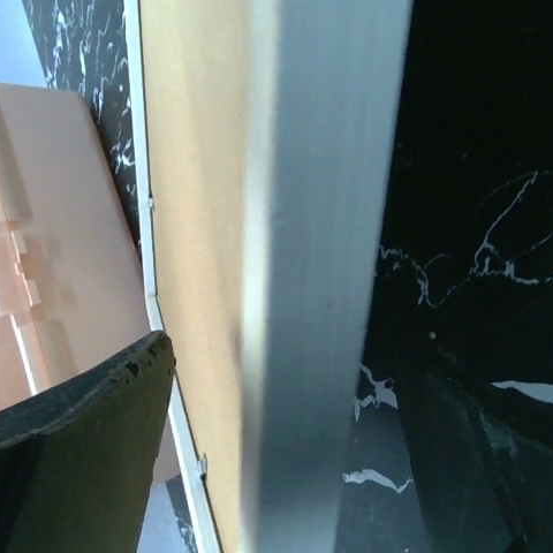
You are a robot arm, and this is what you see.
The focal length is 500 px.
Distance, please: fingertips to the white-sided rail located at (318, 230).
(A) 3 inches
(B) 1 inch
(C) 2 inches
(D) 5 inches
(A)
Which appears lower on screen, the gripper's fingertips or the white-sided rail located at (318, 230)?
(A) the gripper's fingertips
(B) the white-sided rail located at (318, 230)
(A)
